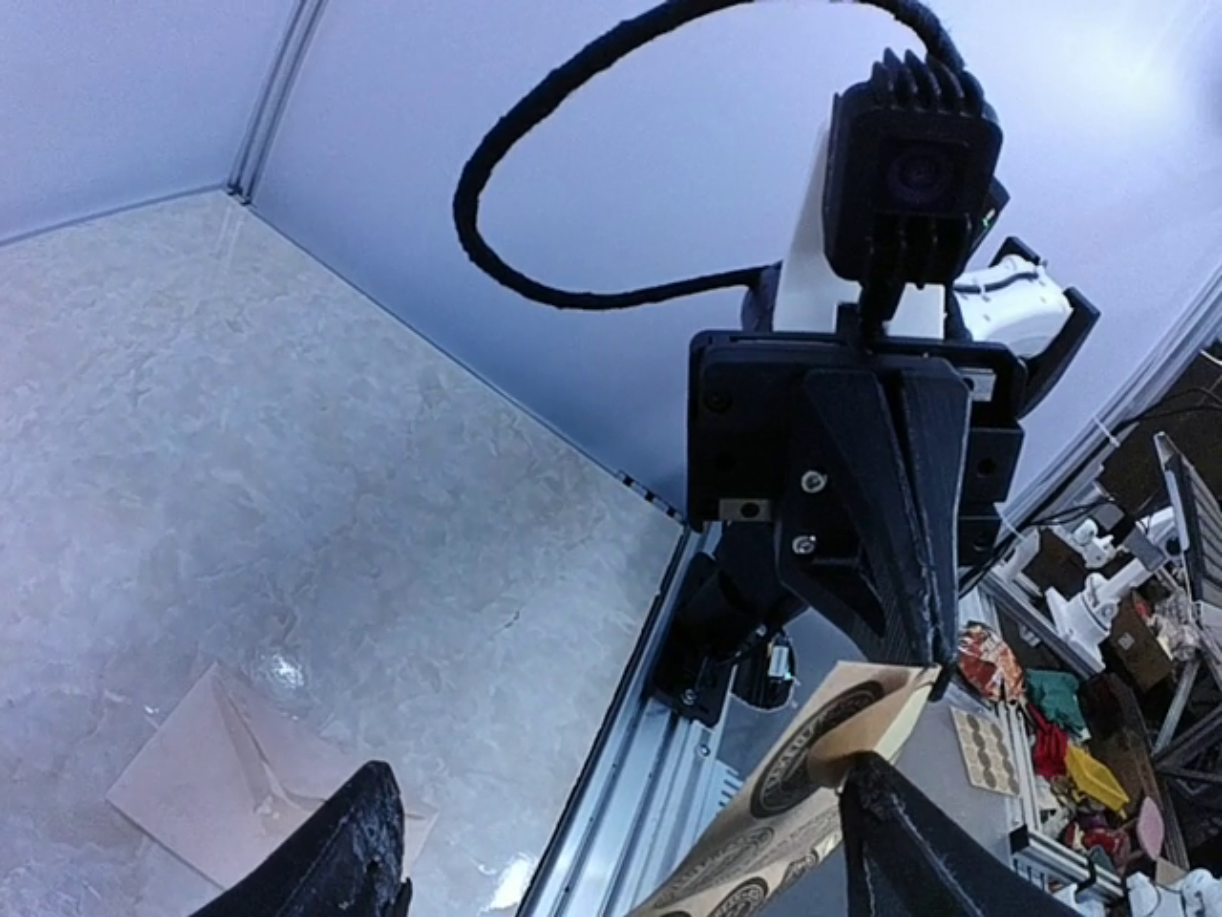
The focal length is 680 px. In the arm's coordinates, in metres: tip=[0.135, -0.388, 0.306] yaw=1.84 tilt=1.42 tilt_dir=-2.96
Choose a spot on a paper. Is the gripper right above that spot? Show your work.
Paper: pixel (778, 830)
Where the gripper would land: below the picture
Gap right in the picture ≈ 0.031 m
Gap up in the picture ≈ -0.002 m
Picture right, in the arm's axes = (cos(yaw), sin(yaw)) = (cos(1.84), sin(1.84)) = (-0.266, 0.964)
Picture up, in the arm's axes = (-sin(yaw), cos(yaw)) = (-0.964, -0.266)
Move = gap right · picture right + gap up · picture up = 0.031 · (-0.266, 0.964) + (-0.002) · (-0.964, -0.266) = (-0.006, 0.030) m
Target = tip + move = (0.135, -0.388) + (-0.006, 0.030) = (0.129, -0.358) m
Distance to move = √((-0.006)² + 0.030²) = 0.031 m
Lined up (within 0.02 m)? 0.031 ≥ 0.02, so no
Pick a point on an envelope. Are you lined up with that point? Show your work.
Envelope: pixel (231, 774)
Where the gripper would land: below the picture
Gap right in the picture ≈ -0.071 m
Gap up in the picture ≈ 0.099 m
Picture right, in the arm's axes = (cos(yaw), sin(yaw)) = (cos(1.84), sin(1.84)) = (-0.266, 0.964)
Picture up, in the arm's axes = (-sin(yaw), cos(yaw)) = (-0.964, -0.266)
Move = gap right · picture right + gap up · picture up = -0.071 · (-0.266, 0.964) + 0.099 · (-0.964, -0.266) = (-0.077, -0.095) m
Target = tip + move = (0.135, -0.388) + (-0.077, -0.095) = (0.058, -0.483) m
Distance to move = √((-0.077)² + (-0.095)²) = 0.122 m
Lined up (within 0.02 m)? 0.122 ≥ 0.02, so no
